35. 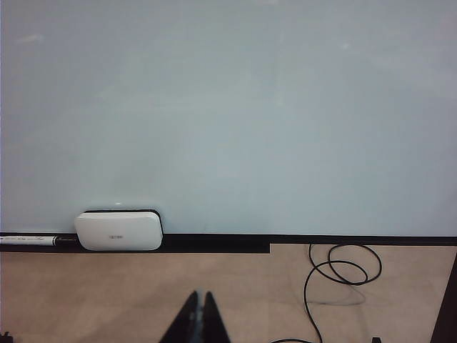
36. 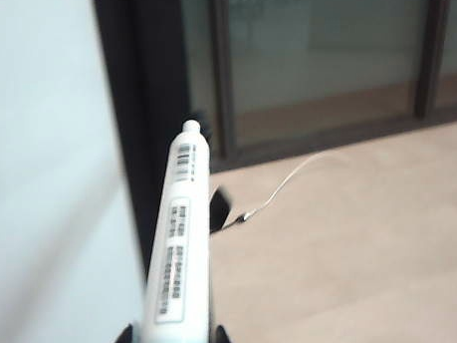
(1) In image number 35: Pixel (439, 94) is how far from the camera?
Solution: Roughly 38.8 cm.
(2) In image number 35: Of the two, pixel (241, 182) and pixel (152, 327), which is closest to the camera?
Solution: Pixel (241, 182).
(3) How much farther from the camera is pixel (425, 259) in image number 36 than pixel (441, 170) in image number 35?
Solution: 111.7 cm.
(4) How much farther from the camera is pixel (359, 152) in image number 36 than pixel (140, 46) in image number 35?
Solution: 181.2 cm.
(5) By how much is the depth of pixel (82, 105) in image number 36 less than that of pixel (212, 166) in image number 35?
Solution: 24.0 cm.
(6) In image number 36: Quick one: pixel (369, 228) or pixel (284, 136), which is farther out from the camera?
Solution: Pixel (284, 136).
